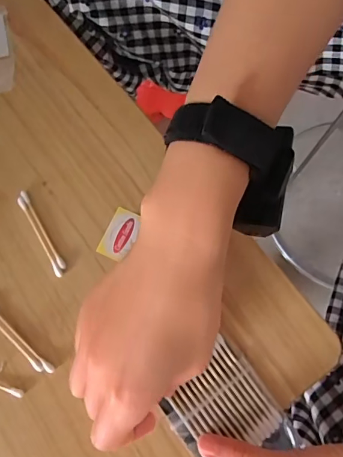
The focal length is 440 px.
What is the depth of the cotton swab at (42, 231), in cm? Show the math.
Edges: (20, 192), (64, 274)
Real size ~ 7.1 cm
Apparent size = sqrt((64 - 20)**2 + (274 - 192)**2) = 93 px
Distance = focal length * real size / apparent size = 440 * 7.1 / 93 = 33.6 cm
